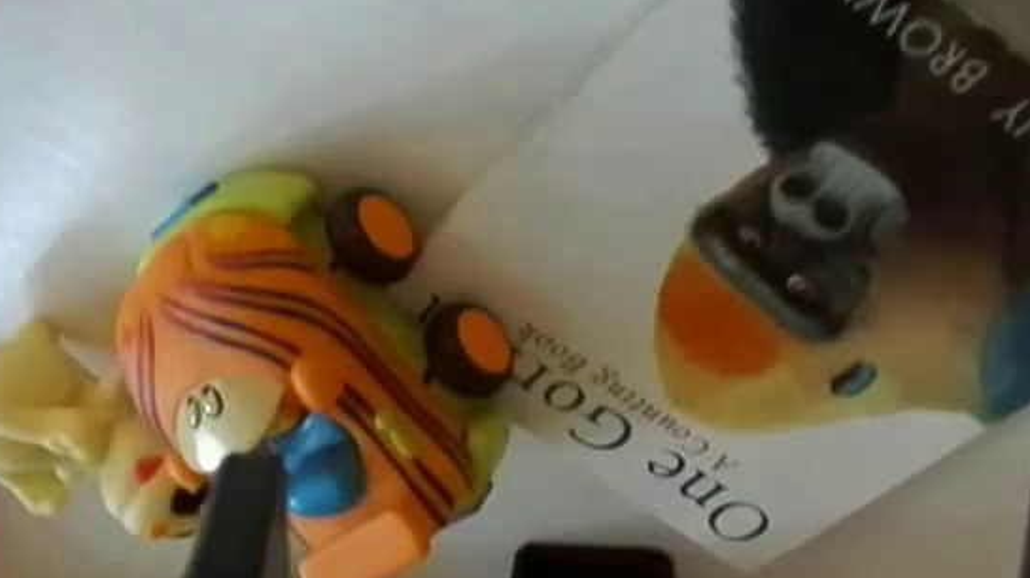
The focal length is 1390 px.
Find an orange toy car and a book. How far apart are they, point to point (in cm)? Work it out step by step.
Orange toy car: at (284, 361), depth ≈ 36.5 cm
Book: at (813, 244), depth ≈ 36.7 cm
Difference across the image ≈ 14.3 cm
Depth difference = 36.7 − 36.5 = 0.2 cm
Total distance = √(difference across the image² + depth difference²) = √(14.3² + 0.2²) = 14.3 cm
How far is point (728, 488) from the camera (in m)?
0.430
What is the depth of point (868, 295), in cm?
37.4
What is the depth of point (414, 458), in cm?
38.3
